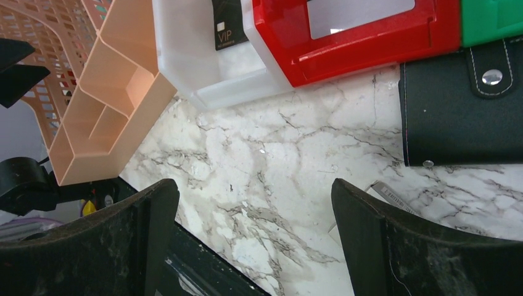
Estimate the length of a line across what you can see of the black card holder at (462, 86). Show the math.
Actual span ~ 7.5 cm
Opposite edges: (460, 51), (464, 163)
Span in pixels = sqrt((464 - 460)**2 + (163 - 51)**2) = 112 px
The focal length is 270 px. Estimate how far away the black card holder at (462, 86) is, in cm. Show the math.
Depth = focal length * actual span / span in pixels = 270 * 7.5 / 112 = 18.1 cm
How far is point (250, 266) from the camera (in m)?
0.313
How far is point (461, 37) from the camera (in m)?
0.160
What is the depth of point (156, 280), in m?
0.120
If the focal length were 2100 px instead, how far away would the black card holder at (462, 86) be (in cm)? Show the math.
Depth = focal length * actual span / span in pixels = 2100 * 7.5 / 112 = 140.6 cm
